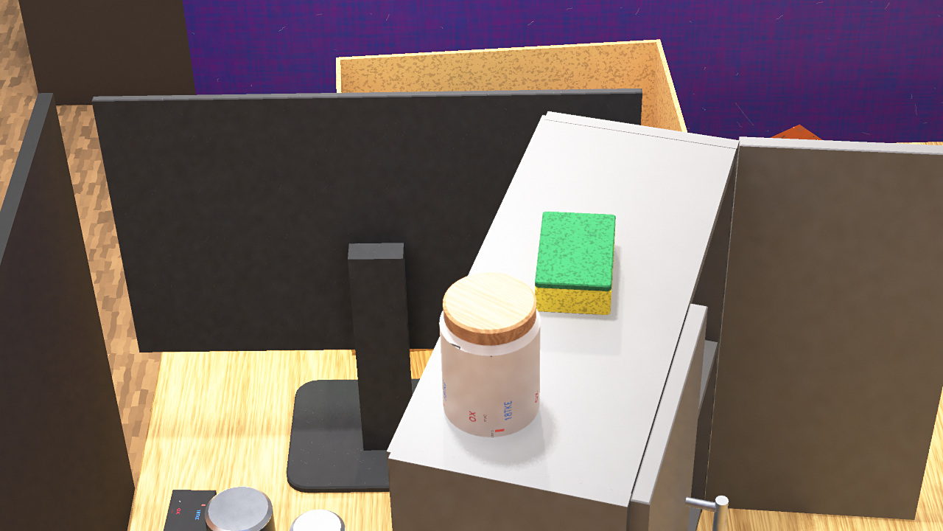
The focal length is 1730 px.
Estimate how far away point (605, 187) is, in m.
1.49
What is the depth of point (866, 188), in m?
1.55
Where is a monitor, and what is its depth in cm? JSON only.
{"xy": [317, 234], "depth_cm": 173.6}
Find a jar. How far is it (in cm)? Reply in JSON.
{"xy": [490, 355], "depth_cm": 120.0}
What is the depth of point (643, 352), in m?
1.33
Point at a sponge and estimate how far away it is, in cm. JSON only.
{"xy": [575, 262], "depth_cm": 136.1}
